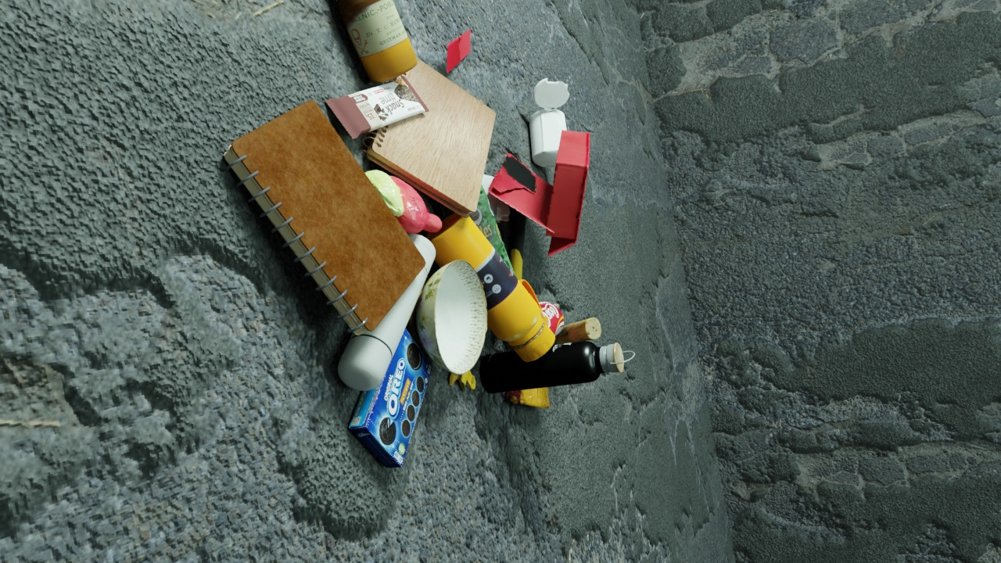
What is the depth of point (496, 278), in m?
0.977
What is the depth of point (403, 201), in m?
0.870
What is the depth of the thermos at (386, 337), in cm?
84.2
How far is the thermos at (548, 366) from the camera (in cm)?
106.7
